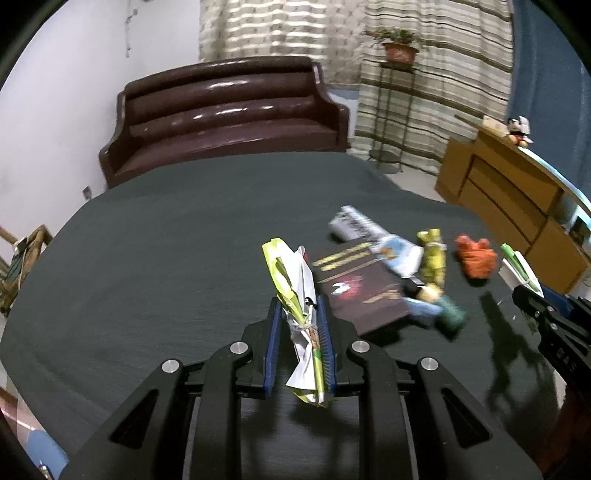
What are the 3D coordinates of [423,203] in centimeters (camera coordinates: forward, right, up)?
(30.7, 19.3, 6.9)

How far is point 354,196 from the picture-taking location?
308 millimetres

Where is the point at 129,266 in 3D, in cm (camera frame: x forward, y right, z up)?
(20.3, -19.2, -2.1)

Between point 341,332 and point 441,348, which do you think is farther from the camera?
point 441,348

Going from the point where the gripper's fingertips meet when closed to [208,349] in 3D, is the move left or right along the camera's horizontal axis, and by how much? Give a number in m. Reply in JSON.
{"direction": "left", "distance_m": 0.068}

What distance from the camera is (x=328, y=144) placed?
1.52m

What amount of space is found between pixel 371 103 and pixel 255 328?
2.12m

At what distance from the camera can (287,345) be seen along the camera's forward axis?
0.16 m

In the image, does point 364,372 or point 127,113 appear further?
point 127,113

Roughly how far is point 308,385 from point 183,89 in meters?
2.03

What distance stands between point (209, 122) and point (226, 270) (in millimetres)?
1724

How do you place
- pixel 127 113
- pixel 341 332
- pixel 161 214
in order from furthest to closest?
pixel 127 113
pixel 161 214
pixel 341 332

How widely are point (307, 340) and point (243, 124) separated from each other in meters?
1.82

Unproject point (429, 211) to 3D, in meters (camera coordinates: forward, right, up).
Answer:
(0.289, 0.190, 0.053)

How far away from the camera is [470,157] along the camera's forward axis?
1.03m

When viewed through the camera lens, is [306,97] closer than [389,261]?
No

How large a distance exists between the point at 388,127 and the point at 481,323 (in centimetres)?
192.7

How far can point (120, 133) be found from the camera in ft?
3.59

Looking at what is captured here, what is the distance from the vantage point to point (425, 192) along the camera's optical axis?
147.5 centimetres

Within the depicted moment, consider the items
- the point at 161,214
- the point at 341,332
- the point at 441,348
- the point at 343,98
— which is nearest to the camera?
the point at 341,332

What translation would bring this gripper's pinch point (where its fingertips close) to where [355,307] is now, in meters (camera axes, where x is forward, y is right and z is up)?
(0.023, 0.040, -0.007)

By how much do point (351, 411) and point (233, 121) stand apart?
1.87 metres

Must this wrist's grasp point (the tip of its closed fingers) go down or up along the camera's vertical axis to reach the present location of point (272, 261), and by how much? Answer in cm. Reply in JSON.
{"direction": "up", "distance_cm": 2.8}

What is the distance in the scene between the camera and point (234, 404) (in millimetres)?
52

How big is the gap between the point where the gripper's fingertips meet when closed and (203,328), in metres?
0.09

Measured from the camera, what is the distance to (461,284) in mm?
192

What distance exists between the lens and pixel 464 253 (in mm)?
207
